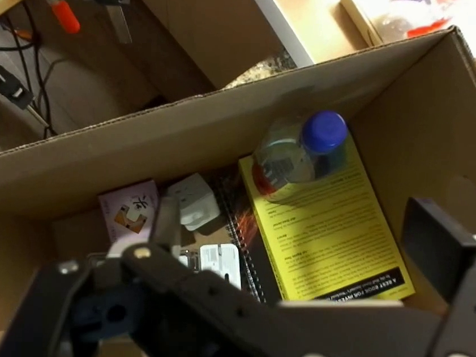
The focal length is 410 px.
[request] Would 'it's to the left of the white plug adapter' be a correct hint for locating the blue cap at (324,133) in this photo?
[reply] no
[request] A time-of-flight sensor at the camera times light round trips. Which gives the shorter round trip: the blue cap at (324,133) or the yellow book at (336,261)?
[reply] the blue cap
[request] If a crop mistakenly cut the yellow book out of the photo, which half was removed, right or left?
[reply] right
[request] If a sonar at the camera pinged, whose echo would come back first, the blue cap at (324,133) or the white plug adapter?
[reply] the blue cap
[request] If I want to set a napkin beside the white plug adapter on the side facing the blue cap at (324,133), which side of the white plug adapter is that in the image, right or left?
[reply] right
